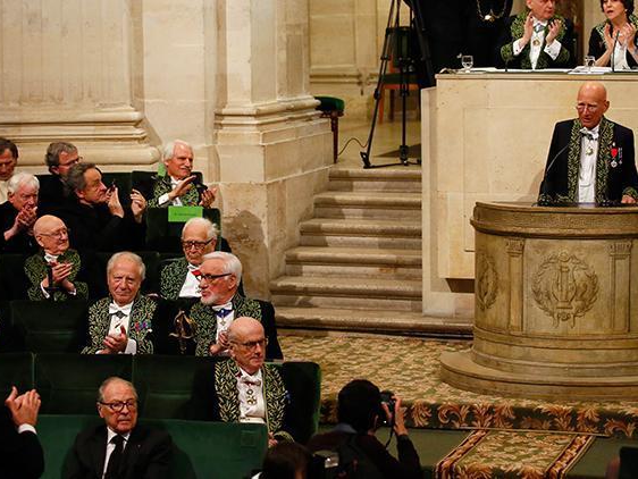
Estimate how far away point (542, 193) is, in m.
17.538
